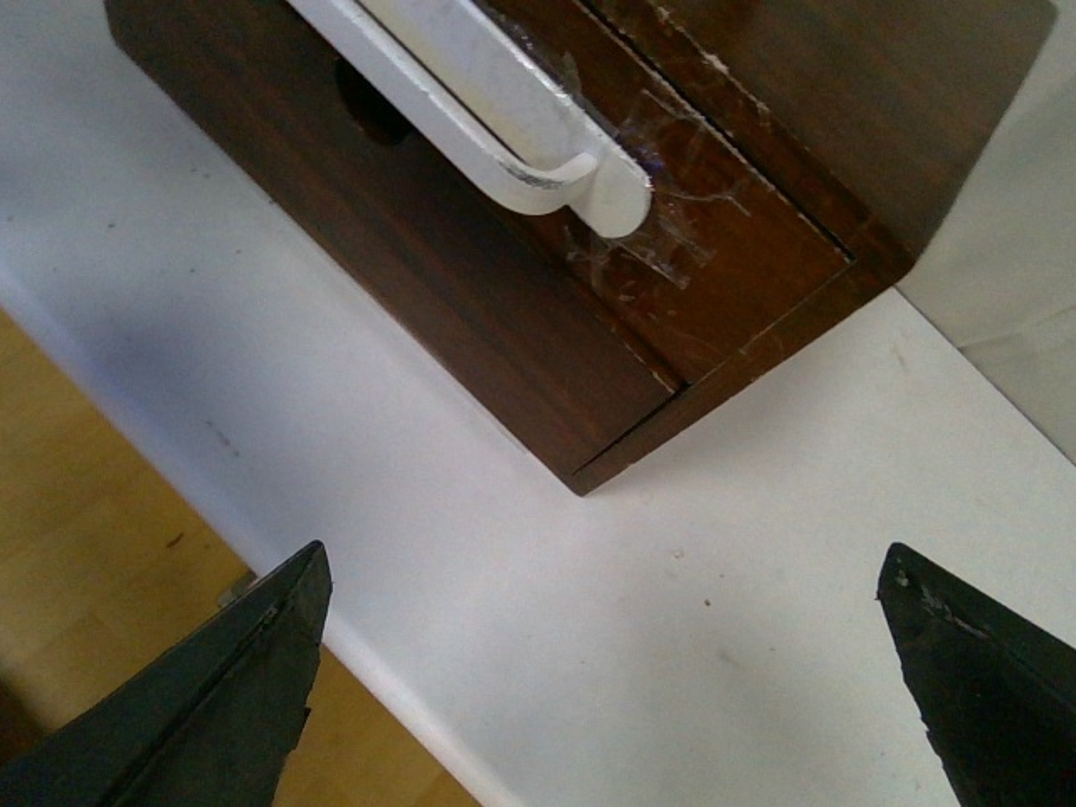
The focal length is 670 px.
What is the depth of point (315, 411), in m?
0.318
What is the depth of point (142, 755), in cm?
6.0
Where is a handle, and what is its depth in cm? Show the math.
Pixel: (584, 172)
Opposite edges: (433, 144), (522, 52)
Size in pixels = sqrt((522 - 433)**2 + (144 - 52)**2) = 128 px
Physical size ~ 4.1 cm
Distance = focal length * physical size / size in pixels = 670 * 4.1 / 128 = 21.5 cm
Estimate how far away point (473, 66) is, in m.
0.215
